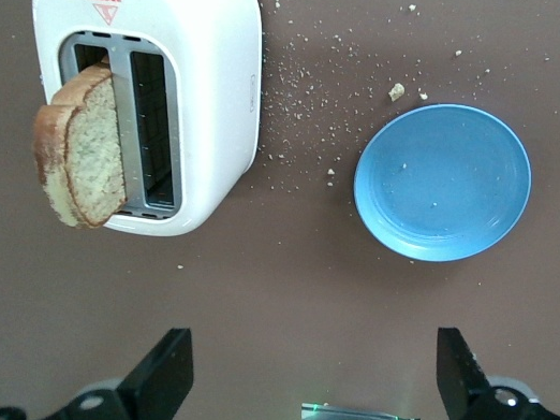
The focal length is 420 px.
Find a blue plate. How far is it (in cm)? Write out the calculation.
Location: (442, 183)
Edges: (354, 182), (530, 182)
Size in pixels = 530 - 354 = 176 px
Physical size ≈ 19.6 cm
Distance = focal length * physical size / size in pixels = 420 * 19.6 / 176 = 46.8 cm
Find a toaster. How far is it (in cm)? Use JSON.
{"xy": [173, 18], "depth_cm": 28.2}
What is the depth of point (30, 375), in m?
0.698
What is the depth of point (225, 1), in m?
0.332
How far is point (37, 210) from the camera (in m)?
0.553
